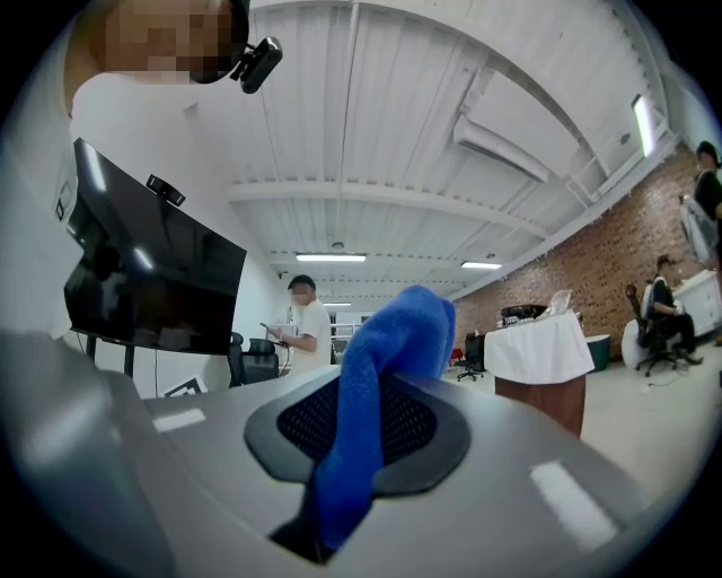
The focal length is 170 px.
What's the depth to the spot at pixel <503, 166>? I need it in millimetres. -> about 1552 millimetres
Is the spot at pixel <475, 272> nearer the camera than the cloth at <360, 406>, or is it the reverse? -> the cloth at <360, 406>
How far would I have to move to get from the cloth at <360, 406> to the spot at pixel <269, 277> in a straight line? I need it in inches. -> about 152.5 inches
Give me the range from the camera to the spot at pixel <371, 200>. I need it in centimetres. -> about 200.4 centimetres
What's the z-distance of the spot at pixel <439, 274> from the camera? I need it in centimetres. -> about 465.2 centimetres
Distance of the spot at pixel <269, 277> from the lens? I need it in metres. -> about 3.383 metres
